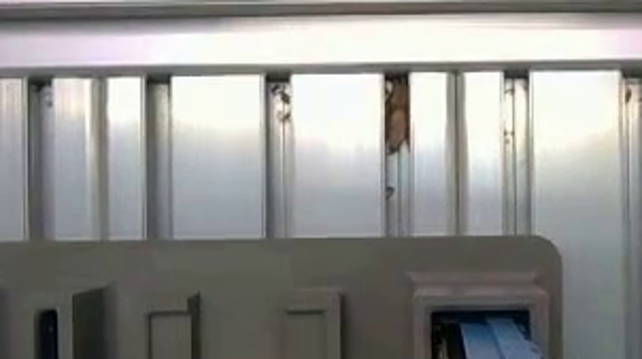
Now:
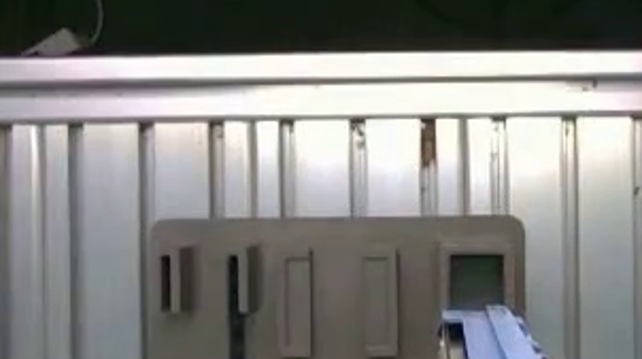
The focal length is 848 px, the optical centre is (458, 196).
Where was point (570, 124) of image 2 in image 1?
[636, 83]
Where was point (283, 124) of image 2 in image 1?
[153, 82]
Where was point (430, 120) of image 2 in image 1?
[400, 74]
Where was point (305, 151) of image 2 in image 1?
[188, 128]
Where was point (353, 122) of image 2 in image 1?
[272, 79]
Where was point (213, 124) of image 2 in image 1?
[35, 82]
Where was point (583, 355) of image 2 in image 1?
out of view
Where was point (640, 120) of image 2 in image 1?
out of view
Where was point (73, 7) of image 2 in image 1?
out of view
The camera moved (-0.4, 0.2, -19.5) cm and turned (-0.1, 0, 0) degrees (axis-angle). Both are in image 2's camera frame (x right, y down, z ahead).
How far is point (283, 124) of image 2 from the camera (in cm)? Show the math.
Match in image 1: (153, 82)
Lens distortion: small
With the camera's turn undone = (153, 82) rotated by (0.1, 0, 0) degrees = (153, 80)
Parallax in x = 153 - 283 = -130 px
Pixels from centre = 153 - 458 = -305 px
Depth = (focal length × move right - pixels from centre × move ahead) / parallax = (848 × (-0.4) - (-305) × (-19.5)) / (-130) = (-339.2 - 5947.5) / (-130) = -6286.7 / (-130) = 48.4 cm
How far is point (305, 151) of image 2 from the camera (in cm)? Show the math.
Match in image 1: (188, 128)
Lens distortion: small
With the camera's turn undone = (188, 128) rotated by (0.1, 0, 0) degrees = (188, 127)
Parallax in x = 188 - 305 = -117 px
Pixels from centre = 188 - 458 = -270 px
Depth = (focal length × move right - pixels from centre × move ahead) / parallax = (848 × (-0.4) - (-270) × (-19.5)) / (-117) = (-339.2 - 5265) / (-117) = -5604.2 / (-117) = 47.9 cm
